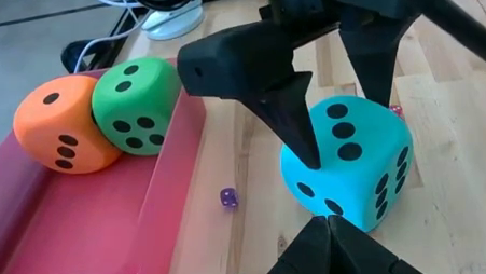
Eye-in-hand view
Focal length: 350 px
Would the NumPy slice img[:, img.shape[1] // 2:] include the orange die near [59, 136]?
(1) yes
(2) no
2

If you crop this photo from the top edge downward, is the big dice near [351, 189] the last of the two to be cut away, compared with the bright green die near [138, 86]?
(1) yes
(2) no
1

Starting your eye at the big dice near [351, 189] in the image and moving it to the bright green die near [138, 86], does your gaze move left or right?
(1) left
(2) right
1

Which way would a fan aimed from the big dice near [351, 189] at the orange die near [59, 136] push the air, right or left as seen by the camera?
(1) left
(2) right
1

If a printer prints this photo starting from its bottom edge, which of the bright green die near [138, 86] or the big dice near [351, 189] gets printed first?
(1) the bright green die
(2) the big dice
2

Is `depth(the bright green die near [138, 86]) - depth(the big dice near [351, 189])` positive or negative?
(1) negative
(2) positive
2

